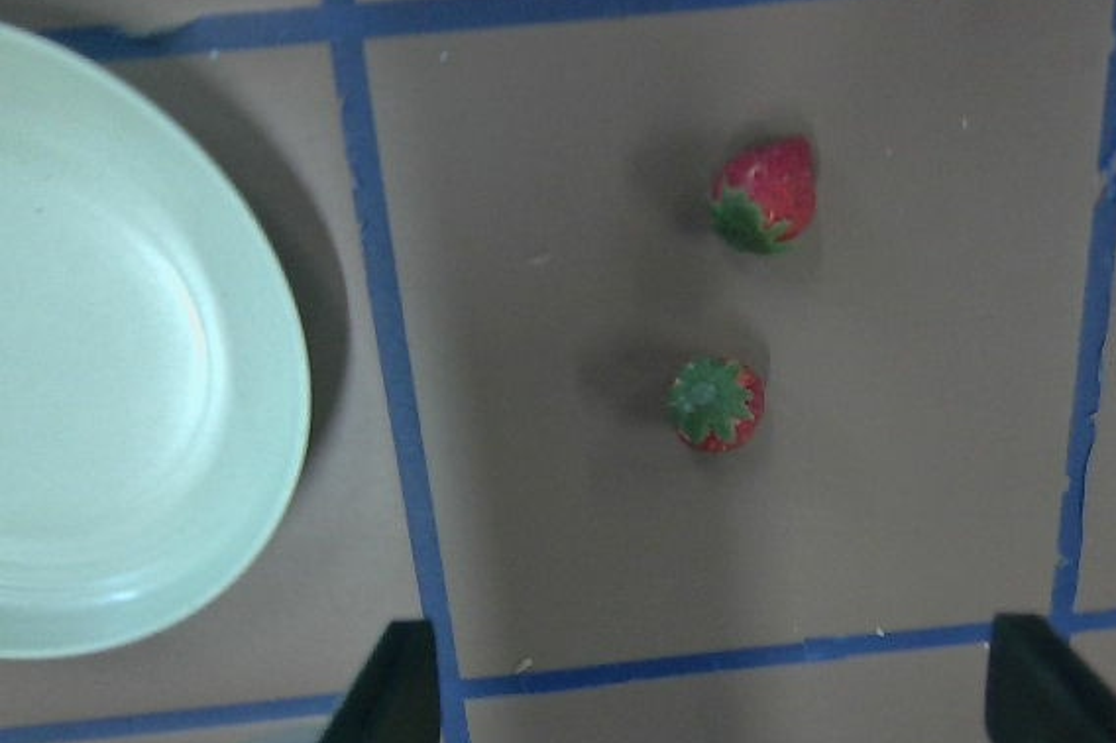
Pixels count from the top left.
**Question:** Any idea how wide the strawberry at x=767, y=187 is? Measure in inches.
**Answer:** 1.2 inches

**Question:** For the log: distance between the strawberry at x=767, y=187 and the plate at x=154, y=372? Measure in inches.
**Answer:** 7.8 inches

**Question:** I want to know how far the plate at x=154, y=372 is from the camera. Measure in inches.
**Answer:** 11.4 inches

